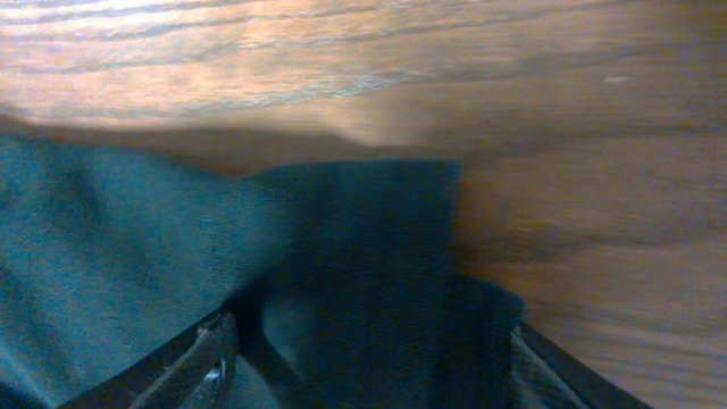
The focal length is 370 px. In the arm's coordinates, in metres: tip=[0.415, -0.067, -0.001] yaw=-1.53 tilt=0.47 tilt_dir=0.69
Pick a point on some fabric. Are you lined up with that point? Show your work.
Fabric: pixel (140, 238)
Going straight down, the gripper lands at: (362, 334)
Error right in the image ≈ -0.078 m
Error up in the image ≈ 0.020 m
Image right, in the arm's axes = (cos(yaw), sin(yaw)) = (cos(-1.53), sin(-1.53)) = (0.041, -0.999)
Image up, in the arm's axes = (-sin(yaw), cos(yaw)) = (0.999, 0.041)
Move = error right × image right + error up × image up = -0.078 × (0.041, -0.999) + 0.020 × (0.999, 0.041) = (0.017, 0.079) m
Goal = tip + move = (0.415, -0.067) + (0.017, 0.079) = (0.432, 0.012) m
Distance to move = √(0.017² + 0.079²) = 0.081 m
Lined up (within 0.02 m)? 0.081 ≥ 0.02, so no
